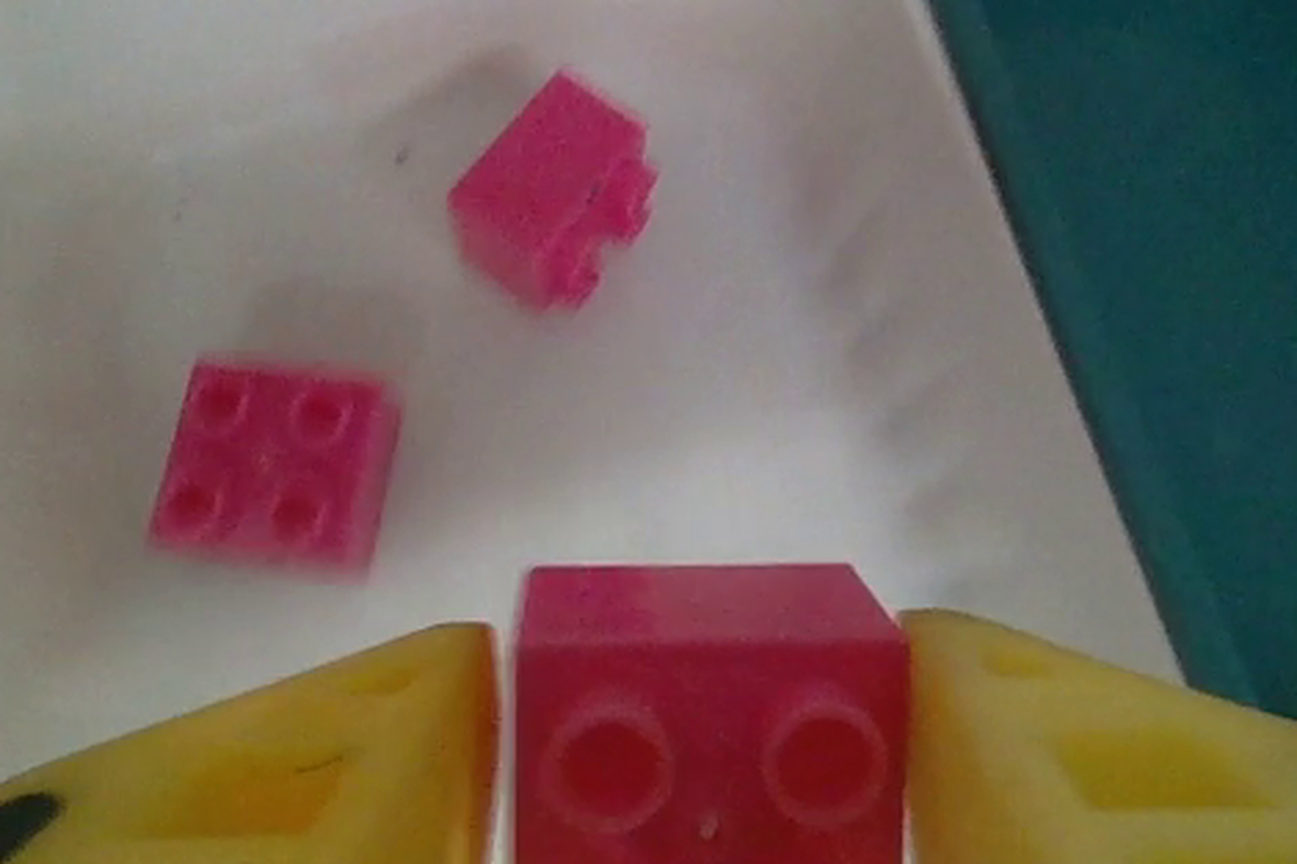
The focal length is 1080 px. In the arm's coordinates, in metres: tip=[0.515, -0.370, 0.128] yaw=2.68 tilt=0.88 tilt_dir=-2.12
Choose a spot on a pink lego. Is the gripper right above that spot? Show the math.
Pink lego: at (707, 710)
Where the gripper would land: (697, 671)
Error right in the image: about 0.000 m
Error up in the image: about -0.004 m
Image right, in the arm's axes = (cos(yaw), sin(yaw)) = (cos(2.68), sin(2.68)) = (-0.895, 0.445)
Image up, in the arm's axes = (-sin(yaw), cos(yaw)) = (-0.445, -0.895)
Move = error right * image right + error up * image up = 0.000 * (-0.895, 0.445) + (-0.004) * (-0.445, -0.895) = (0.002, 0.004) m
Goal = tip + move = (0.515, -0.370) + (0.002, 0.004) = (0.517, -0.366) m
Length of the move = sqrt(0.002^2 + 0.004^2) = 0.004 m
Lined up (within 0.02 m)? 0.004 < 0.02, so yes
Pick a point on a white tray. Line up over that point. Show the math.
White tray: at (155, 122)
Where the gripper would land: (697, 671)
Error right in the image: about -0.088 m
Error up in the image: about 0.098 m
Image right, in the arm's axes = (cos(yaw), sin(yaw)) = (cos(2.68), sin(2.68)) = (-0.895, 0.445)
Image up, in the arm's axes = (-sin(yaw), cos(yaw)) = (-0.445, -0.895)
Move = error right * image right + error up * image up = -0.088 * (-0.895, 0.445) + 0.098 * (-0.445, -0.895) = (0.035, -0.127) m
Goal = tip + move = (0.515, -0.370) + (0.035, -0.127) = (0.550, -0.497) m
Length of the move = sqrt(0.035^2 + (-0.127)^2) = 0.132 m
Lined up already (within 0.02 m)? 0.132 >= 0.02, so no
